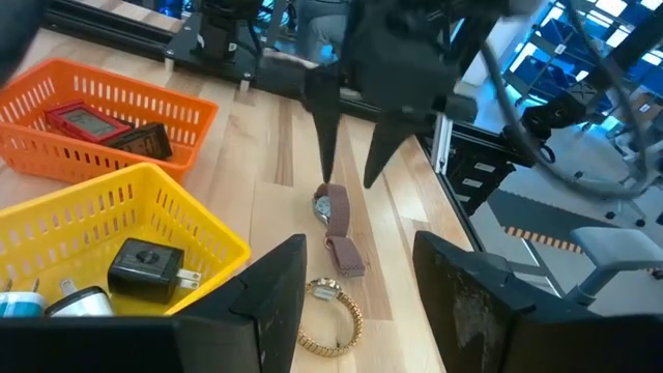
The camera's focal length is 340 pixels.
<question>If I stand where the camera is, which way do I move my hand to go from the brown braided watch located at (325, 289) to the red timer located at (84, 123), left or right?</question>
<answer>left</answer>
<question>A mislabeled point sits on the red timer located at (84, 123) although it was supposed to mark the brown braided watch located at (325, 289). Is the mistake an offset to the left or right?</question>
<answer>left</answer>
<question>If the image were rotated by four quarter turns, would the yellow tray located at (65, 231) sit on the right or left?</question>
<answer>left</answer>
